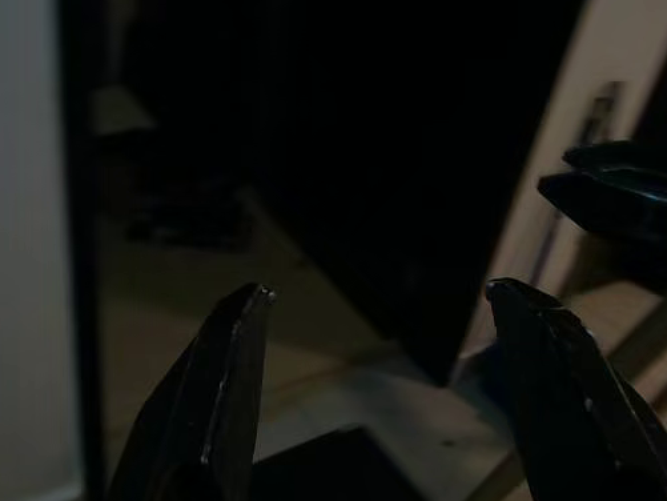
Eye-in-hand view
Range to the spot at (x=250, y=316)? Roughly 9.6 cm
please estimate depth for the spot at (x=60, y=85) Roughly 56.3 cm
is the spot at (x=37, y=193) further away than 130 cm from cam No
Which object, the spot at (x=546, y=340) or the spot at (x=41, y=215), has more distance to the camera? The spot at (x=41, y=215)
